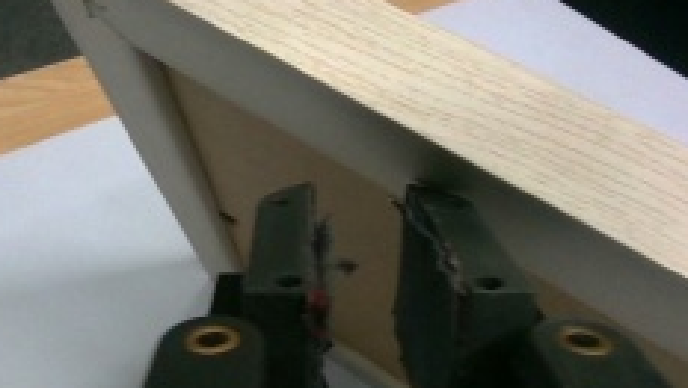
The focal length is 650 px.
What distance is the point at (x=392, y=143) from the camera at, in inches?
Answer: roughly 4.5in
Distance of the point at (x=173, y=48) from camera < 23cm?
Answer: yes
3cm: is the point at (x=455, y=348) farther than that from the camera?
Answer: yes
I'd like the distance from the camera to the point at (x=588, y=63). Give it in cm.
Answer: roughly 50.3cm
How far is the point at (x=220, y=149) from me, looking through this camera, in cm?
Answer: roughly 19.4cm
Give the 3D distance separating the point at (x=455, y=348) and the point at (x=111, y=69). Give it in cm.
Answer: roughly 13.9cm
